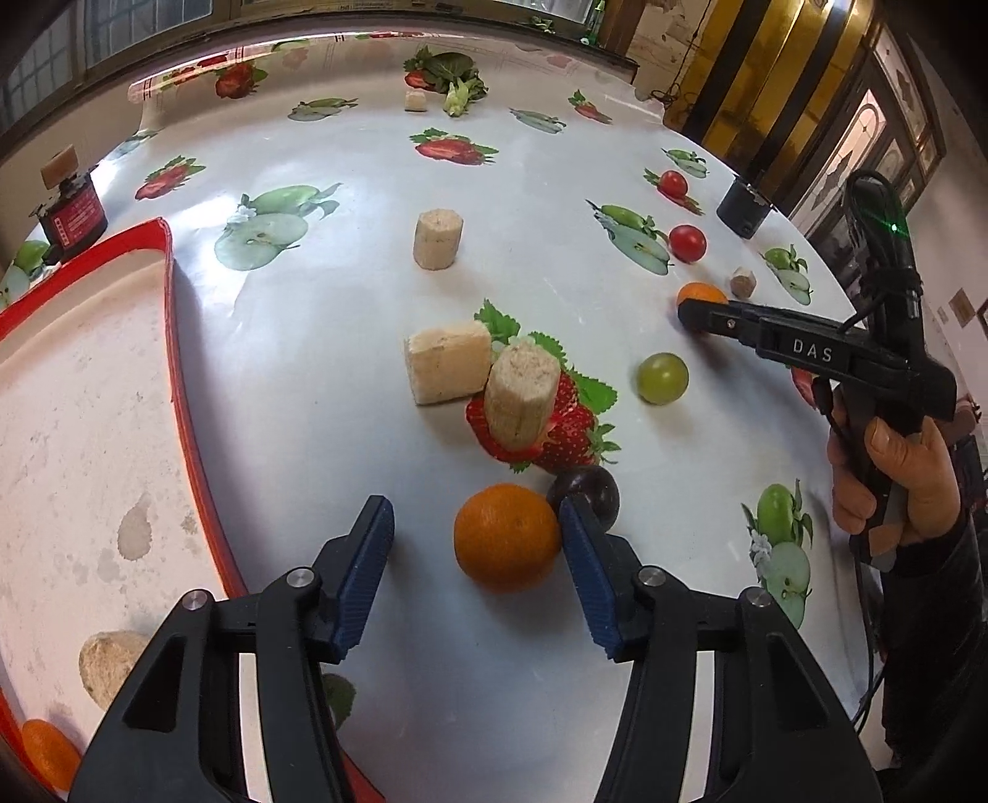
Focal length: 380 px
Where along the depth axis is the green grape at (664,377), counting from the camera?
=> about 0.165 metres
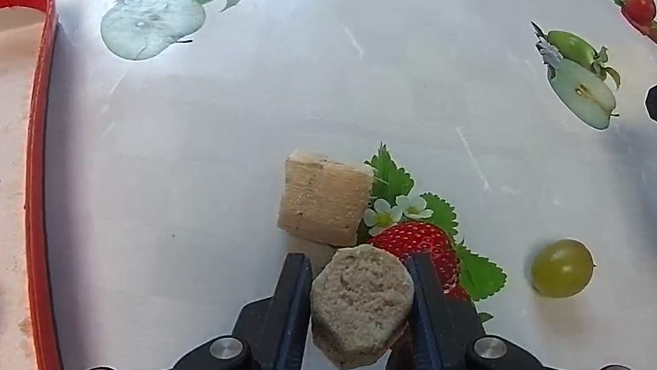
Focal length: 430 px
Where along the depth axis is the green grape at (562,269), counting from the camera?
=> about 0.159 metres
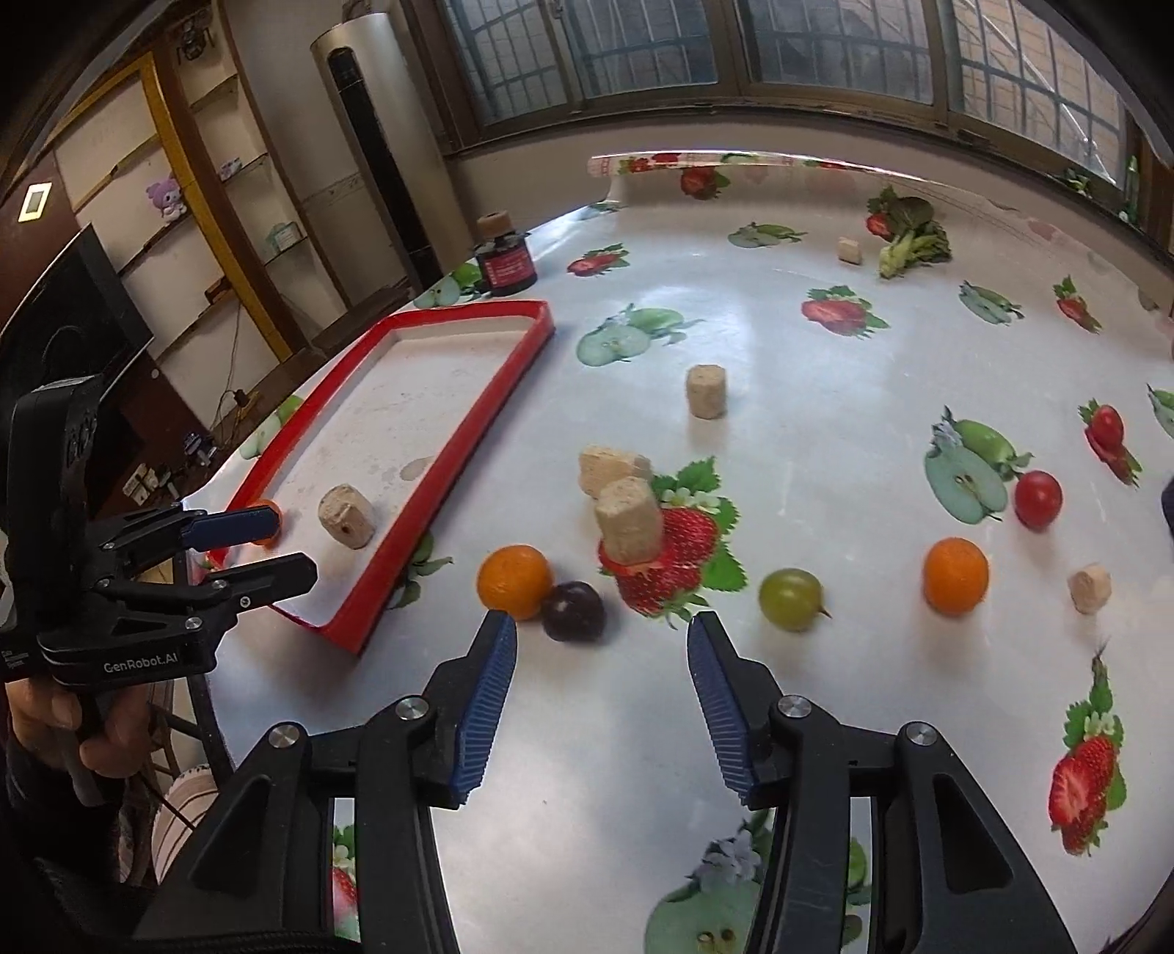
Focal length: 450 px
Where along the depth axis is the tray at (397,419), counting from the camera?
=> about 0.335 metres
